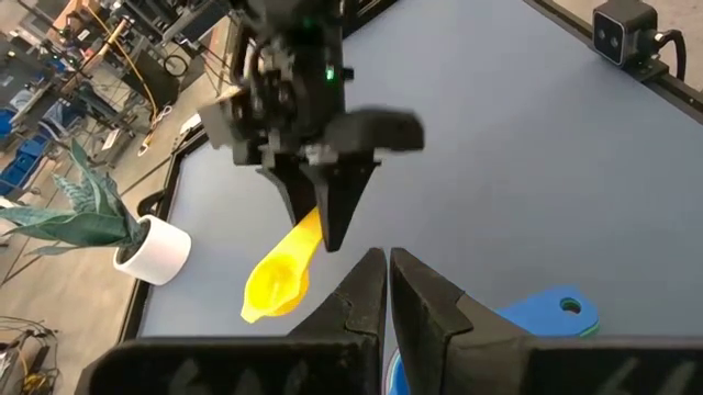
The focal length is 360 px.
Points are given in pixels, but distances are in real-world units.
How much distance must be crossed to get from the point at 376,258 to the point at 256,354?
6.4 centimetres

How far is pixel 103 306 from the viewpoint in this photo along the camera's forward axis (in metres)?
2.772

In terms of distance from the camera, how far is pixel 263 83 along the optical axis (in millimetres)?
228

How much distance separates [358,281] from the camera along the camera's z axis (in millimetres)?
81

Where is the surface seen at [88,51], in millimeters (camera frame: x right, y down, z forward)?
(-3293, -1861, 4351)

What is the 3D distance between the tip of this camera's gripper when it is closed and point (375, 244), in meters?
0.286

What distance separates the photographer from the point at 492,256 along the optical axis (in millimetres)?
309

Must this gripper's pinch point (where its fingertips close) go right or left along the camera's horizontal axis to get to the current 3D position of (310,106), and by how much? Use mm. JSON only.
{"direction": "left", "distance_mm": 37}

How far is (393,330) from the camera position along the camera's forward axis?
94 mm

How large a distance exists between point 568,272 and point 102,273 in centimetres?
375.9

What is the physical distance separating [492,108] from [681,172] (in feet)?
0.626

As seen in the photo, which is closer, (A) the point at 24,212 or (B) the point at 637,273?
(B) the point at 637,273

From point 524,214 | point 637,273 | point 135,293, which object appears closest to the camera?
point 637,273

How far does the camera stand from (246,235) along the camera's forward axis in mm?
545

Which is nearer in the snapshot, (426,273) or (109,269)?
(426,273)

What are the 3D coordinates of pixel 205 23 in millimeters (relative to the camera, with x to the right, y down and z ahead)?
(-464, -556, 1103)

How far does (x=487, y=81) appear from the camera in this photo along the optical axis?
0.438m

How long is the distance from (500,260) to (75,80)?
5647 mm

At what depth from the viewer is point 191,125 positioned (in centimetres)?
92.7

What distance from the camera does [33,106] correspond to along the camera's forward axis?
4.284m

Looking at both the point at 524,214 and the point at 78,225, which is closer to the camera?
the point at 524,214

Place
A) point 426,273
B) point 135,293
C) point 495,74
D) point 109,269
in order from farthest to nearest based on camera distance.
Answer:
point 109,269, point 135,293, point 495,74, point 426,273

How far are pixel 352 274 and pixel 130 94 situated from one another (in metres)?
5.780

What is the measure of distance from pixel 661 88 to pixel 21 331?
4419 mm

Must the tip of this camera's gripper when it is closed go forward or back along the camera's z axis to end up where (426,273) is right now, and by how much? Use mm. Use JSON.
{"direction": "back", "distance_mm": 24}

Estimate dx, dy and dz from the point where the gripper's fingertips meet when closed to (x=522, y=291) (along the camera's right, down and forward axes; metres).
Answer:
(0.121, 0.052, 0.167)

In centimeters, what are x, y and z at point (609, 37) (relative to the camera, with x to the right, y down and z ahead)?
(24.0, -15.4, 33.1)
